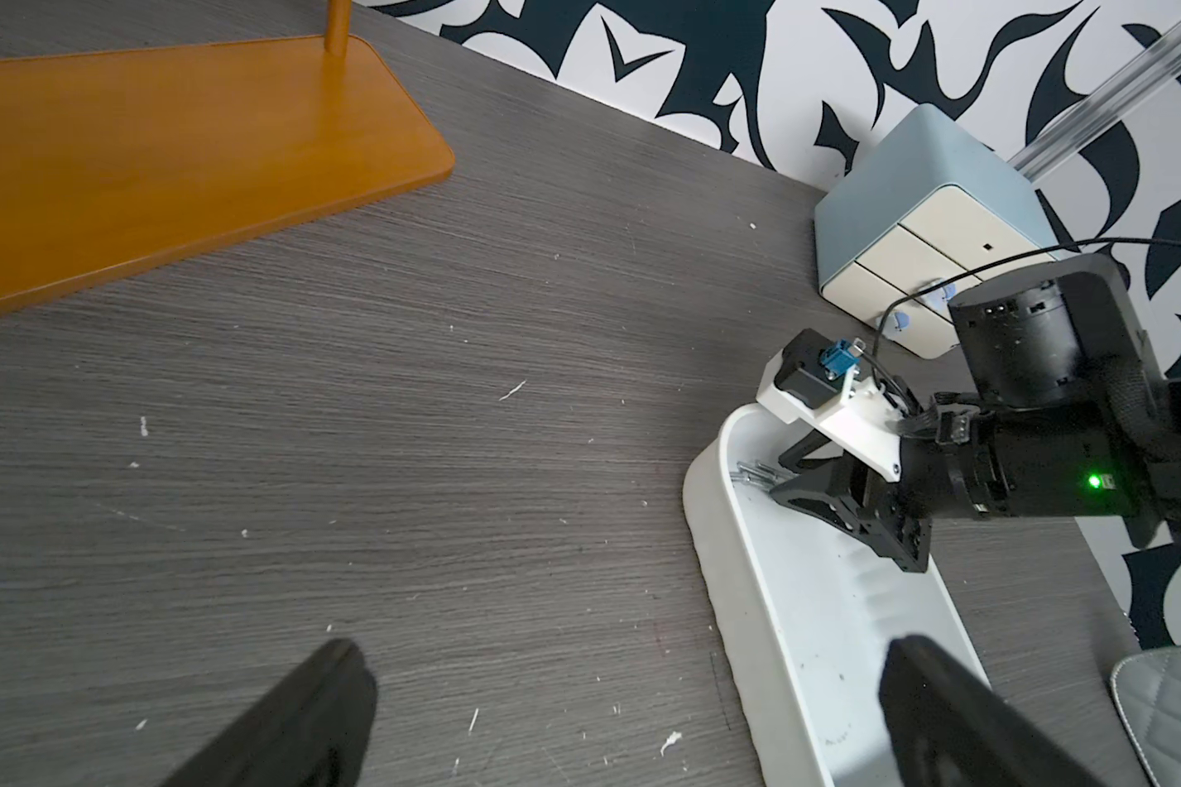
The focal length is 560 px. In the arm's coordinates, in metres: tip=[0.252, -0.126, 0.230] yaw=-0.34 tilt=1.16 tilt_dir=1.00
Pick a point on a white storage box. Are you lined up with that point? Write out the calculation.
White storage box: pixel (814, 605)
Spot straight below the gripper: (390, 749)
Gap right in the picture ≈ 0.275 m
Gap up in the picture ≈ 0.088 m
Picture right, in the arm's axes = (cos(yaw), sin(yaw)) = (cos(-0.34), sin(-0.34)) = (0.943, -0.333)
Picture up, in the arm's axes = (-sin(yaw), cos(yaw)) = (0.333, 0.943)
Move = gap right × picture right + gap up × picture up = 0.275 × (0.943, -0.333) + 0.088 × (0.333, 0.943) = (0.289, -0.009) m
Target = tip + move = (0.252, -0.126) + (0.289, -0.009) = (0.541, -0.135) m
Length of the move = √(0.289² + (-0.009)²) = 0.289 m
Lined up (within 0.02 m)? 0.289 ≥ 0.02, so no
